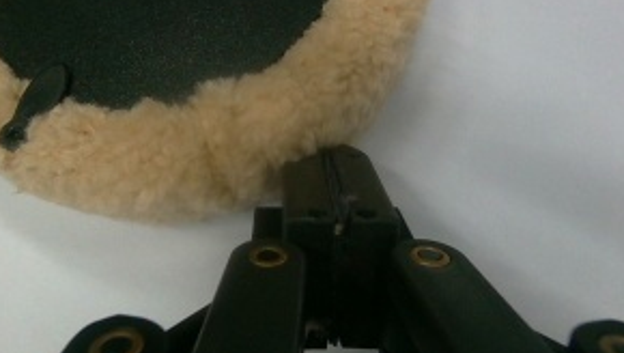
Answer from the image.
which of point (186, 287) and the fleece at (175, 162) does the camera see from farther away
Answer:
point (186, 287)
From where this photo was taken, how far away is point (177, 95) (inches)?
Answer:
About 3.2 in from the camera.
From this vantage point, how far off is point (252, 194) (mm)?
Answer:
Approximately 88 mm.
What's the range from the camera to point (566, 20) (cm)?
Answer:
Roughly 13.4 cm.
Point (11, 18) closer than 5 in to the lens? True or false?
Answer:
True.
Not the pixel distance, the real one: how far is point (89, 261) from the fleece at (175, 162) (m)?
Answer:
It comes to 0.049 m.
